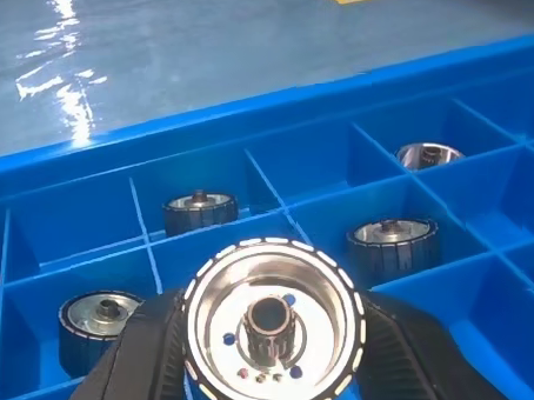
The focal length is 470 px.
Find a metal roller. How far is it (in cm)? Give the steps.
Location: (271, 327)
Edges: (186, 333), (364, 325)
Size in the image = sqrt((364 - 186)^2 + (333 - 325)^2) = 178 px
Actual size ≈ 3.3 cm
Depth = focal length * actual size / size in the image = 470 * 3.3 / 178 = 8.7 cm
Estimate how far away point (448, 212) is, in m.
0.17
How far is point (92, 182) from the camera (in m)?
0.19
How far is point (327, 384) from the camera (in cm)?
8.1
